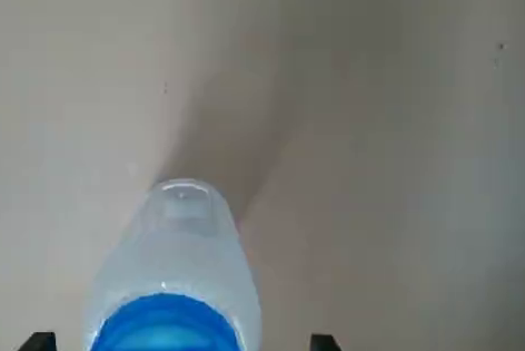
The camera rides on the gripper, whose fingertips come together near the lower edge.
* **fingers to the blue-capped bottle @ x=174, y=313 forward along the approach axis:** 0.01m.
